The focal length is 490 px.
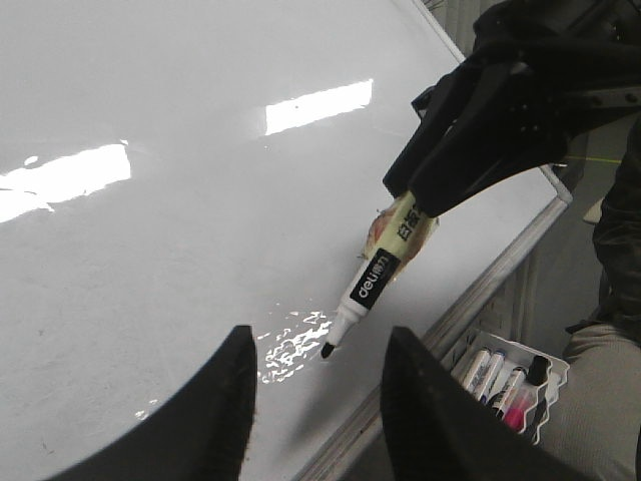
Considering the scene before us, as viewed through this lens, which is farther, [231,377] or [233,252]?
[233,252]

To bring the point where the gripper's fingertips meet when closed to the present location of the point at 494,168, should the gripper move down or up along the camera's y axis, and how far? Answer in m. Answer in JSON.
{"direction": "up", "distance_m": 0.057}

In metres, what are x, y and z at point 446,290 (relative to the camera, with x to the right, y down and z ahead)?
(0.102, 0.057, 0.404)

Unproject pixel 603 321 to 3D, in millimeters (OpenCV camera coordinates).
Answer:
(507, 181, 896)

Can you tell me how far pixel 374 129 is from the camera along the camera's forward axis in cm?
45.4

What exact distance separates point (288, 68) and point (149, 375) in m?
0.281

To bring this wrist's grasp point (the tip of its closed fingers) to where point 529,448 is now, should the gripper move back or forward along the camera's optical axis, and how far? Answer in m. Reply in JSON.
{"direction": "back", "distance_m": 0.047}

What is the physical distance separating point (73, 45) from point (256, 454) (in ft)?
0.835

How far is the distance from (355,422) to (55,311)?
17.2 centimetres

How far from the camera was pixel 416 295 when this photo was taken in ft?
1.243

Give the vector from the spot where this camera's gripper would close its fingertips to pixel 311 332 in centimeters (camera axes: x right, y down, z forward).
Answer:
(-0.5, 3.6, 18.7)

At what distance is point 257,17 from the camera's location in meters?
0.433

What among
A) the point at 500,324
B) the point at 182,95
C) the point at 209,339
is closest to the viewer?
the point at 209,339

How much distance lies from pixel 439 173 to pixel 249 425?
15.2 cm

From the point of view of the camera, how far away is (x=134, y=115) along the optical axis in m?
0.302

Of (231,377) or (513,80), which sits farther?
(513,80)

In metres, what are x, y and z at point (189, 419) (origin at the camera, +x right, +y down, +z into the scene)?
(-0.020, 0.030, 0.074)

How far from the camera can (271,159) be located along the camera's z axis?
0.356m

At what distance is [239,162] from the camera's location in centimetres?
33.6

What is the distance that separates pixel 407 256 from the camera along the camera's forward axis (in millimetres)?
233

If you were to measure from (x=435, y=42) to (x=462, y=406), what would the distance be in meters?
0.608

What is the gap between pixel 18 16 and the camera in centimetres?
28.4

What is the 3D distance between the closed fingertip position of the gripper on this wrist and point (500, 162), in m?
0.150

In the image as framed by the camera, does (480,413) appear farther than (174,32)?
No

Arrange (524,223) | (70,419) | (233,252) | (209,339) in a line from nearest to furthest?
(70,419) < (209,339) < (233,252) < (524,223)

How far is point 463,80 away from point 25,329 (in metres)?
0.242

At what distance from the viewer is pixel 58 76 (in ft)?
0.927
